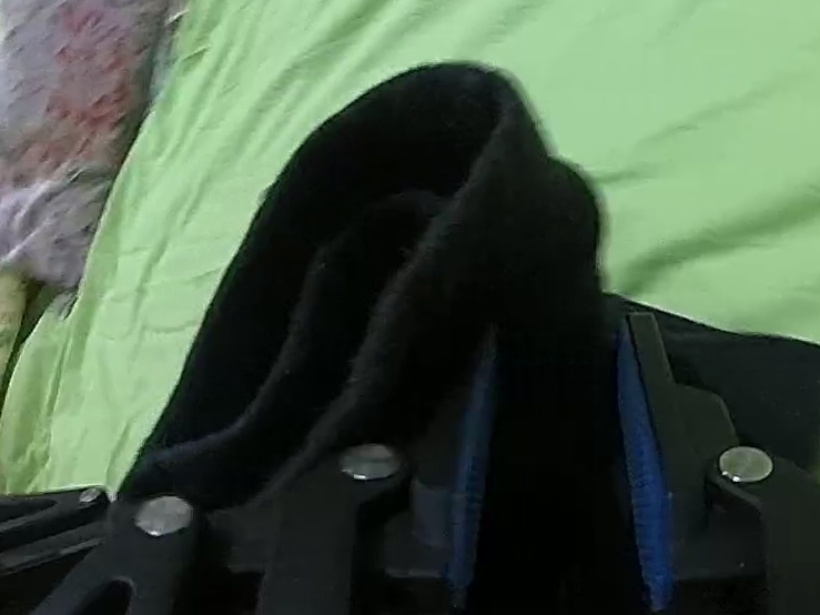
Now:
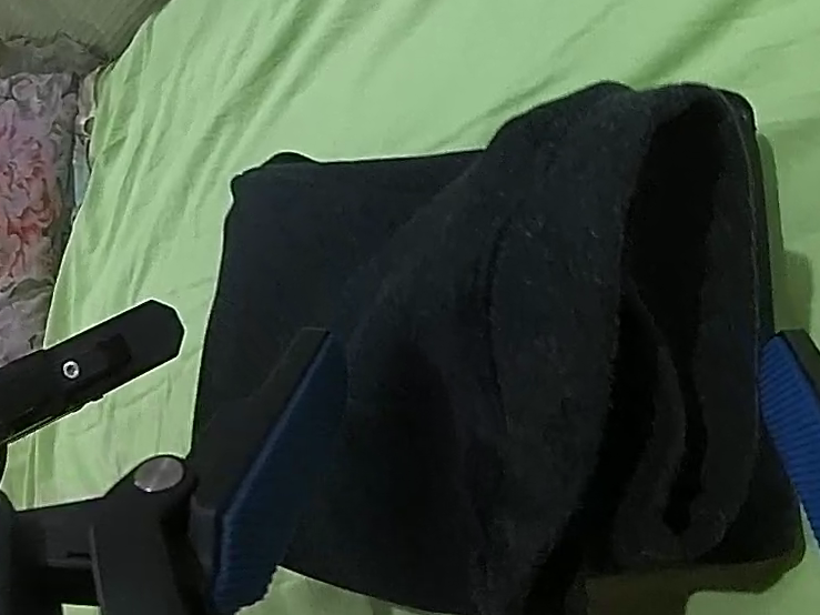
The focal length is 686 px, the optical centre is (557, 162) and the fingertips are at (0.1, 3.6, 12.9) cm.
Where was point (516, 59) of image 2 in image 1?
[602, 128]
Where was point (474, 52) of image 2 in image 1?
[558, 97]
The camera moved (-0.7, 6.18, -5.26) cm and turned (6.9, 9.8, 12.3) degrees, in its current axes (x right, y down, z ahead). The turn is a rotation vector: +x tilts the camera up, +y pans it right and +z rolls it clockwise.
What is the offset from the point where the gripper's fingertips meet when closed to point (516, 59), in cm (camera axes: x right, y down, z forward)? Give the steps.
In image 1: (602, 128)
Lens distortion: small
Without the rotation = (602, 128) rotated by (-6.9, -9.8, -12.3) degrees = (486, 214)
Shift in y = 214 - 59 = 155 px
Pixels from centre = 214 - 162 = 52 px
Depth = (focal length * move down - pixels from centre * move ahead) / shift = (686 * 6.18 - 52 * (-5.26)) / 155 = (4239.48 - (-273.52)) / 155 = 4513 / 155 = 29.1 cm
Right of the camera = (x - centre x) * depth / focal length = (516 - 557) * 29.1 / 686 = -1.7 cm
Down from the camera = (y - centre y) * depth / focal length = (59 - 162) * 29.1 / 686 = -4.4 cm
Offset = (right, down, depth) - fingertips = (-1.7, -4.4, 29.1) - (0.1, 3.6, 12.9) = (-1.8, -8.0, 16.2) cm
Would the fingertips close on that exact spot? no
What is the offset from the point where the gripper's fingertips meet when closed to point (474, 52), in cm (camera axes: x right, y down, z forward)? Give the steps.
In image 1: (558, 97)
Lens distortion: small
Without the rotation = (558, 97) rotated by (-6.9, -9.8, -12.3) degrees = (435, 193)
Shift in y = 193 - 52 = 141 px
Pixels from centre = 193 - 162 = 31 px
Depth = (focal length * move down - pixels from centre * move ahead) / shift = (686 * 6.18 - 31 * (-5.26)) / 141 = (4239.48 - (-163.06)) / 141 = 4402.54 / 141 = 31.2 cm
Right of the camera ~ -3.9 cm
Down from the camera ~ -5.1 cm
Offset = (right, down, depth) - fingertips = (-3.9, -5.1, 31.2) - (0.1, 3.6, 12.9) = (-4.0, -8.7, 18.3) cm
Would the fingertips close on that exact spot? no
